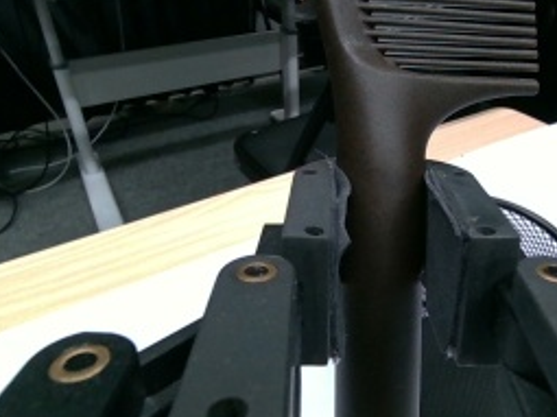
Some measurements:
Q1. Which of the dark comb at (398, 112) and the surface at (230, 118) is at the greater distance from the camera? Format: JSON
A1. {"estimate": "surface at (230, 118)"}

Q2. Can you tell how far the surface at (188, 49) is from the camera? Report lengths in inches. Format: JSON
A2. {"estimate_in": 65.1}

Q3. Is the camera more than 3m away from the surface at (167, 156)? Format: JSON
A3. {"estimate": false}

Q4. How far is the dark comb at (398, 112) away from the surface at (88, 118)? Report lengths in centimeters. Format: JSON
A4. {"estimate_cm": 199.3}

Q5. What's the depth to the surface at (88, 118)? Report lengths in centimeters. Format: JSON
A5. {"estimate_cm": 192.0}

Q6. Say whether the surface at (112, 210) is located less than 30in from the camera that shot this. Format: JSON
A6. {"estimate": false}

